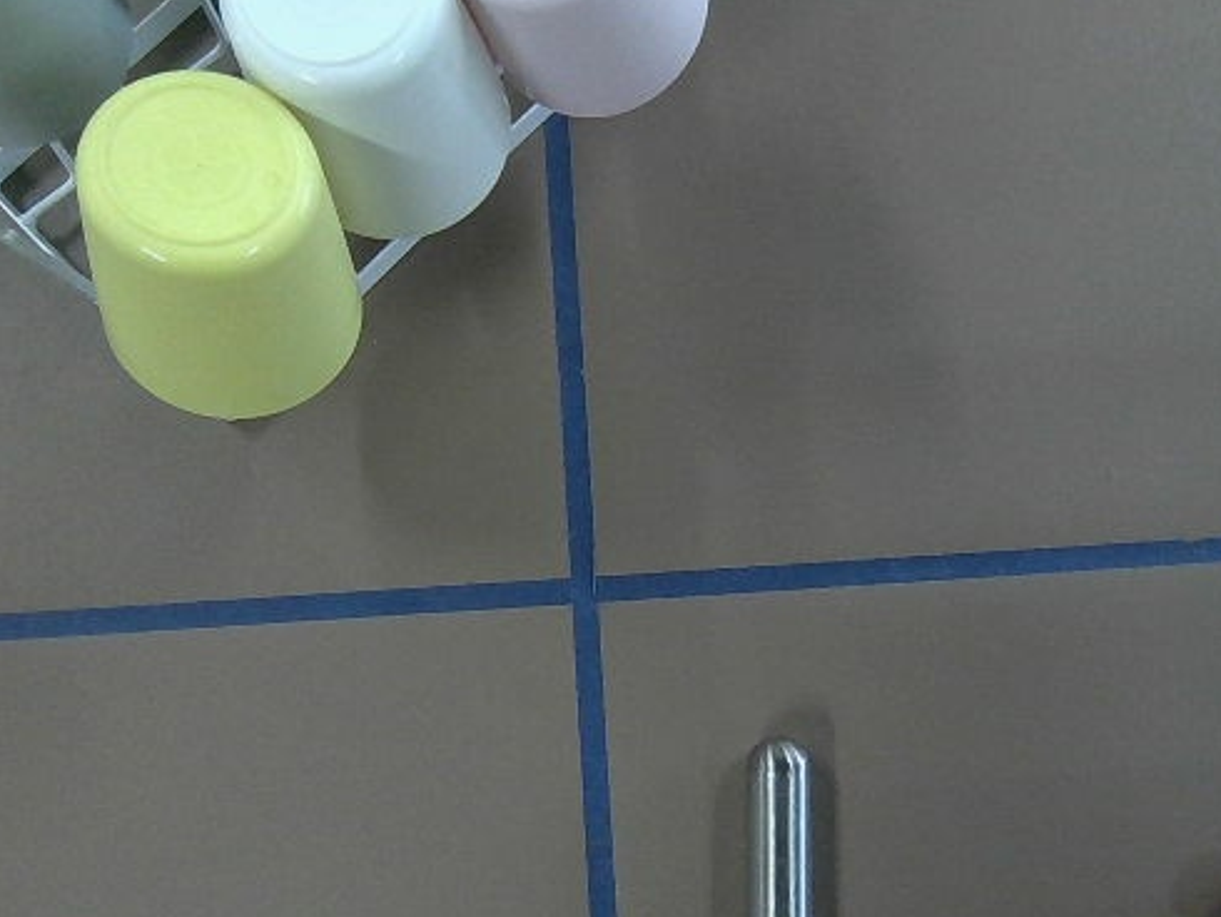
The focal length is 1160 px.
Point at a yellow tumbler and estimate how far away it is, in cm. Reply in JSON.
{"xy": [215, 245], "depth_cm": 28.5}
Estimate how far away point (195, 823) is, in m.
0.421
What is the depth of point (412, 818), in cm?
42.5
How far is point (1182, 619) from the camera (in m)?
0.444
